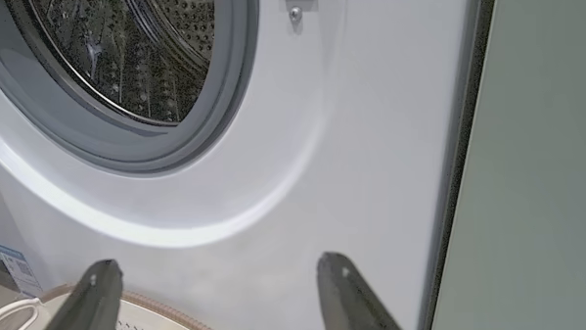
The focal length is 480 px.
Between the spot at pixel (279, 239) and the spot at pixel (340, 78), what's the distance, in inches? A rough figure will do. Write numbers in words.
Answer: six inches
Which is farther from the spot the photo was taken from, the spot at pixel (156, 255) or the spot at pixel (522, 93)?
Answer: the spot at pixel (156, 255)
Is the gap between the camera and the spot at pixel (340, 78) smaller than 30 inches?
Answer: yep
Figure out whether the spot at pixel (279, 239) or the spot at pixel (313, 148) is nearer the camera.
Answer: the spot at pixel (313, 148)
